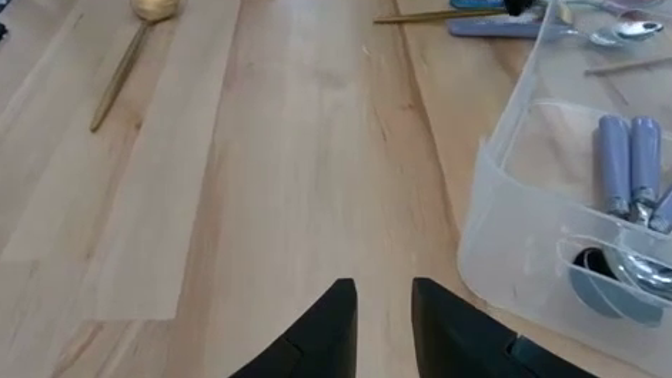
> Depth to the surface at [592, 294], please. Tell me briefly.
In camera coordinates, the surface at [592, 294] has a depth of 18.1 cm.
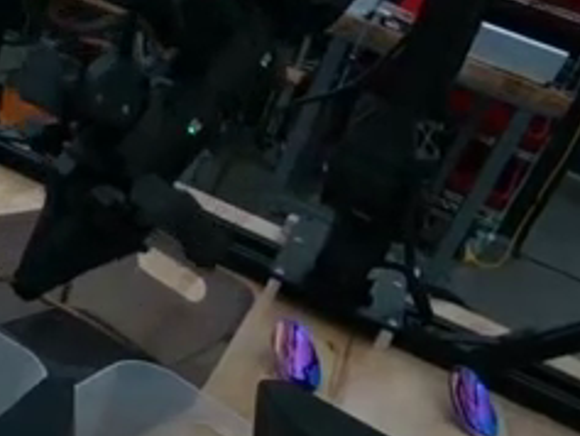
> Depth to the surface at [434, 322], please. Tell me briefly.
In camera coordinates, the surface at [434, 322] has a depth of 78.3 cm.
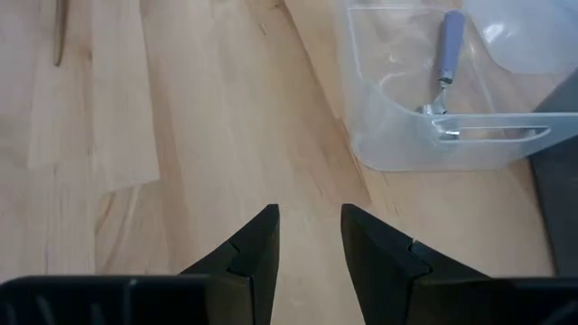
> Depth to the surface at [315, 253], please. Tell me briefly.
In camera coordinates, the surface at [315, 253] has a depth of 18.9 cm.
